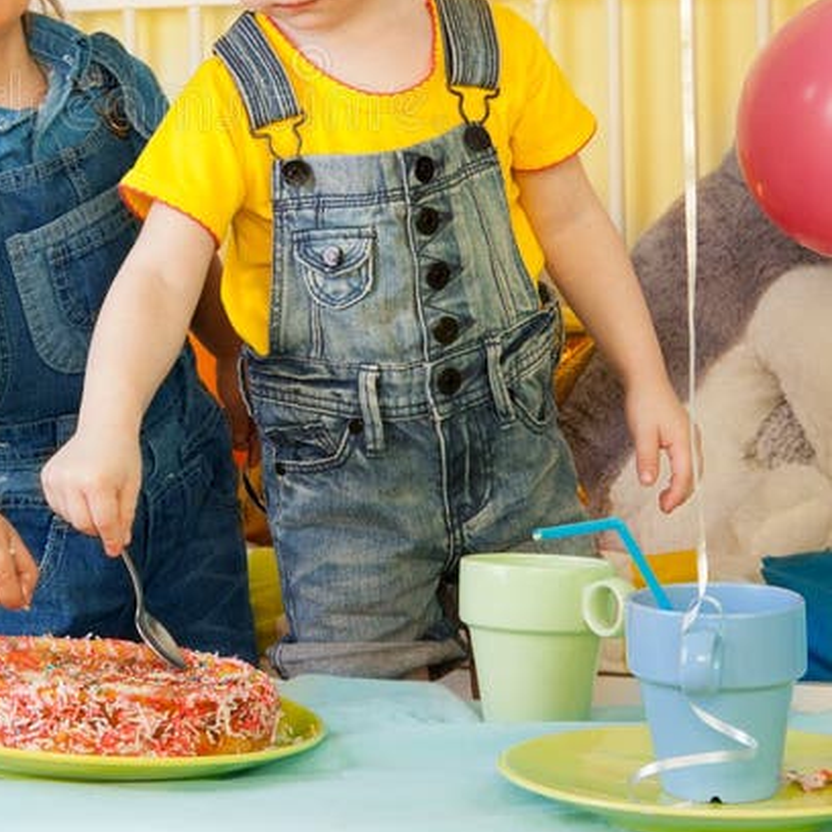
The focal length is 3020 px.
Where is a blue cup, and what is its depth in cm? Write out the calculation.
Location: (718, 684)
Opposite edges: (714, 584), (722, 800)
Size in the image = √((722 − 714)² + (800 − 584)²) = 216 px
True size ≈ 9.0 cm
Distance = focal length × true size ÷ size in the image = 3020 × 9.0 ÷ 216 = 125.8 cm
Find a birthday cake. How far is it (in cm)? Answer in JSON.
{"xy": [80, 696], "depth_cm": 133.4}
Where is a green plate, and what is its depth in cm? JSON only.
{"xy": [74, 765], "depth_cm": 130.2}
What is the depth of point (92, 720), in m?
1.322
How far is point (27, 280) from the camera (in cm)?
191.9
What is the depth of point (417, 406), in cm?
181.4
